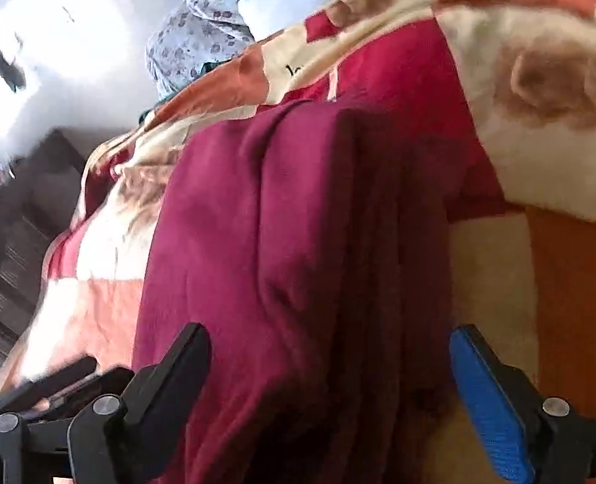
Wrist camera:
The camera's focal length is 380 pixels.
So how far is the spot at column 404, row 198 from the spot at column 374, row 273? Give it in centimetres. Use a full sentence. The estimated distance from the spot at column 374, row 273 to the spot at column 404, row 198 is 4.0 cm.
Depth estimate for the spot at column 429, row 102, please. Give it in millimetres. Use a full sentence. From the viewpoint of this photo, the spot at column 429, row 102 is 273 mm away.
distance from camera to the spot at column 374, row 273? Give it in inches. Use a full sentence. The camera is separated from the spot at column 374, row 273 by 5.8 in.
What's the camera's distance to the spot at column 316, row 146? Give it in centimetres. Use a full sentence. The z-distance from the camera to the spot at column 316, row 146 is 16.1 cm.
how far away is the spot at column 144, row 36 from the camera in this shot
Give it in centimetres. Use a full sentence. The spot at column 144, row 36 sits 121.4 cm from the camera.
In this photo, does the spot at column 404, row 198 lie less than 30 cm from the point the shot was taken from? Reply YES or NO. YES
